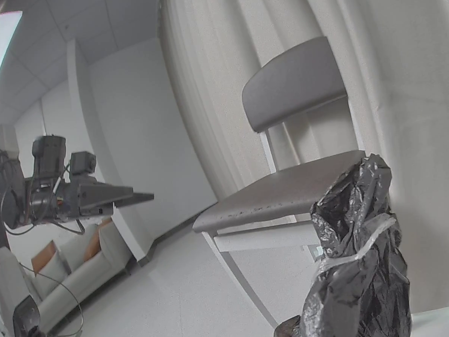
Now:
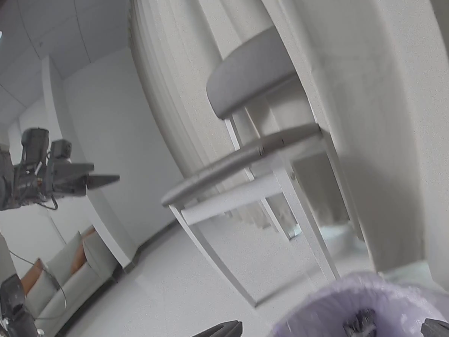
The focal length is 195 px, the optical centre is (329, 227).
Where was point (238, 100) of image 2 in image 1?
[276, 114]
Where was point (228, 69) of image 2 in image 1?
[267, 78]
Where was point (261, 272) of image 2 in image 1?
[284, 292]
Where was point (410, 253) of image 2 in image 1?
[443, 299]
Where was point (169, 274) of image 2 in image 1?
[185, 275]
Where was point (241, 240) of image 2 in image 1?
[262, 250]
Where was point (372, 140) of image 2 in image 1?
[430, 192]
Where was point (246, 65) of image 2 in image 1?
[289, 77]
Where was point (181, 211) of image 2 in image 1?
[213, 238]
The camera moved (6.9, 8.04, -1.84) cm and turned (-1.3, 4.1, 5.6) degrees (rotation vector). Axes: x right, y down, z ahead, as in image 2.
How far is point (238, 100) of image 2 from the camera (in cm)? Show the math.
Match in image 1: (276, 114)
Lens distortion: too large to triangulate
Estimated depth ~ 56.1 cm
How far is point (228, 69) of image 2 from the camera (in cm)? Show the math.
Match in image 1: (267, 78)
Lens distortion: too large to triangulate
Estimated depth ~ 50.8 cm
